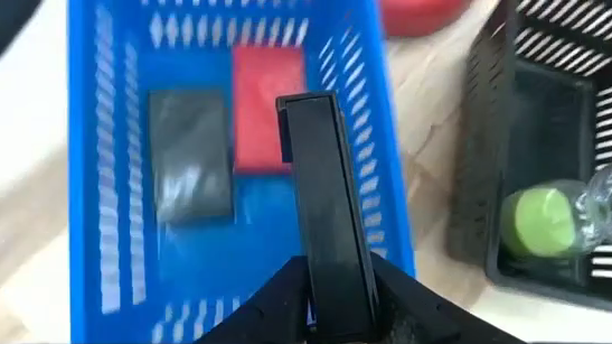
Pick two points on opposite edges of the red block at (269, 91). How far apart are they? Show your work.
True span ≈ 6.3 cm
Edge pixels: (269, 47), (269, 174)
Apparent span = 174 - 47 = 127 px
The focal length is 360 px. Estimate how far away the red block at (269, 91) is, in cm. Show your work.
Depth = focal length × true span / apparent span = 360 × 6.3 / 127 = 17.9 cm
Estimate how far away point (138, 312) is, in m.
0.146
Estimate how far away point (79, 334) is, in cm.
10.8
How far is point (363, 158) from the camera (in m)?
0.149
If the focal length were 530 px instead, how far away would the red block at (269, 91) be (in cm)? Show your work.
Depth = focal length × true span / apparent span = 530 × 6.3 / 127 = 26.3 cm
